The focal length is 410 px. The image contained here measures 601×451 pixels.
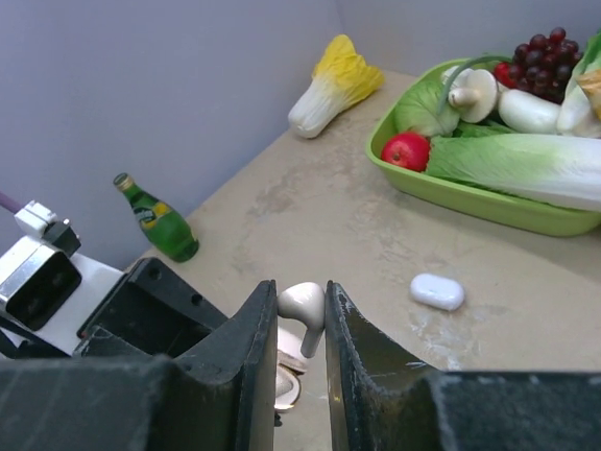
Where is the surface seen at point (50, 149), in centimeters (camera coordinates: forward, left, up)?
(66.4, 40.2, 12.1)

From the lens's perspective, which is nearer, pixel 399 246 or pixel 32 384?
pixel 32 384

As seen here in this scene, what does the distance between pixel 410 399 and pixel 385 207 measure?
63.0 centimetres

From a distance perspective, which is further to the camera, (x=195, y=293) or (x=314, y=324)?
(x=195, y=293)

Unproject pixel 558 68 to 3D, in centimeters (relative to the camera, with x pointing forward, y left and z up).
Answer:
(53.4, -33.9, 20.6)

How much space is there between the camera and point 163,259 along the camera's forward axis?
0.767 m

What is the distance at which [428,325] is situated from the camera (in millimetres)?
501

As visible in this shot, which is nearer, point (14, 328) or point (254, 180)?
point (14, 328)

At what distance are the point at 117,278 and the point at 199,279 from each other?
1.393 ft

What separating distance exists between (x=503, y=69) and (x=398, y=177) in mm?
230

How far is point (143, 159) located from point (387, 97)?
491 mm

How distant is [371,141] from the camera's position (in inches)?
25.18

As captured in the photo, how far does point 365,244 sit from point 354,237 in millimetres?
25

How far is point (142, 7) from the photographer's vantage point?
26.22 inches

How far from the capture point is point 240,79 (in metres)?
0.817

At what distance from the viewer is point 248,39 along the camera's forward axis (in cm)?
79.4

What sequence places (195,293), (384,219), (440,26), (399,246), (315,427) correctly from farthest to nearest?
1. (440,26)
2. (384,219)
3. (399,246)
4. (315,427)
5. (195,293)

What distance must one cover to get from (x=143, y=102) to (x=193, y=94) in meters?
0.094

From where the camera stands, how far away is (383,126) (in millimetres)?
659

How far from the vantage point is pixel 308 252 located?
64.8cm

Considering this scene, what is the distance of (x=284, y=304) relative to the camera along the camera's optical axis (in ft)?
0.456

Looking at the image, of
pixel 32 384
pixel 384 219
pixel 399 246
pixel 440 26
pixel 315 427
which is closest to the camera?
pixel 32 384

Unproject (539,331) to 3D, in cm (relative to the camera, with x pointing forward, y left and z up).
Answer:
(44.9, -26.9, -11.9)
